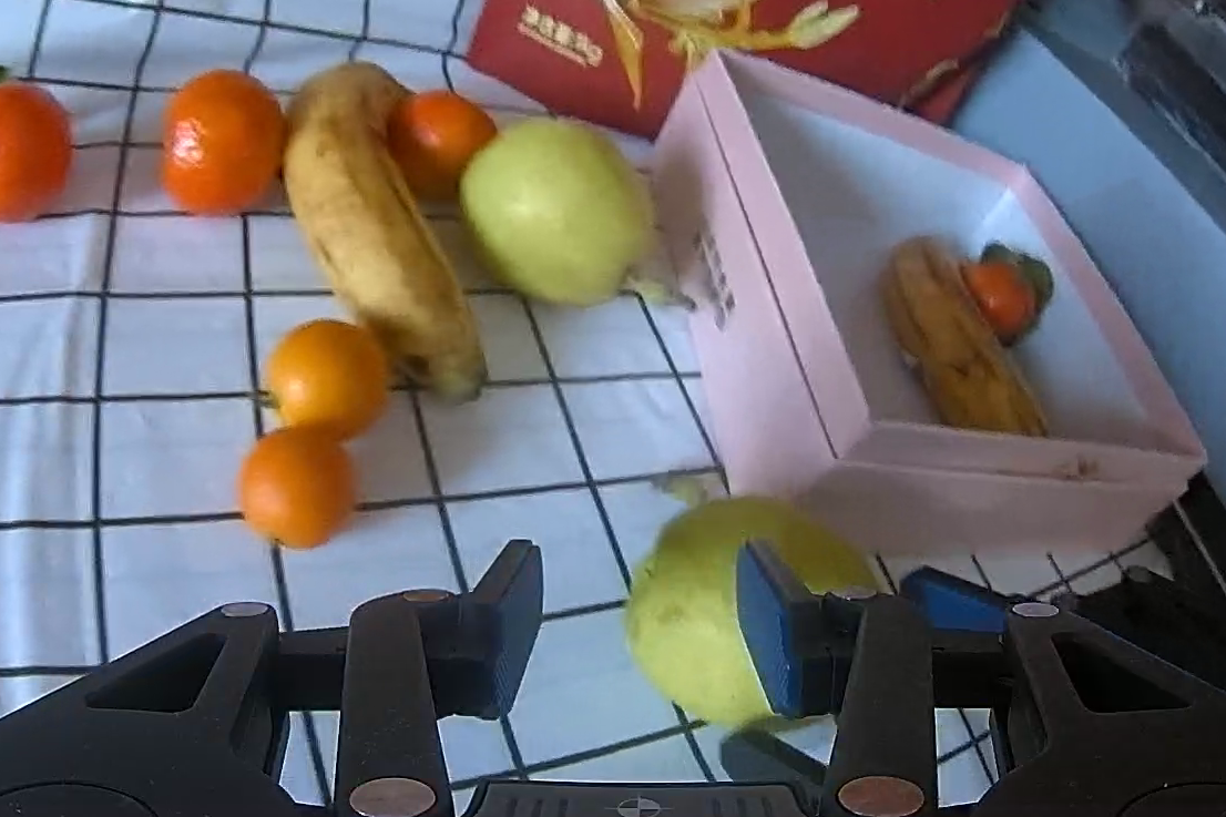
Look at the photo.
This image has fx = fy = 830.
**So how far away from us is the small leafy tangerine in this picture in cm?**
36.7 centimeters.

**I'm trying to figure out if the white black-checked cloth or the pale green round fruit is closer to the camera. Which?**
The white black-checked cloth.

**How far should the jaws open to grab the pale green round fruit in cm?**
5.9 centimeters.

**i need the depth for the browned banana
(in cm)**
32.2 centimeters.

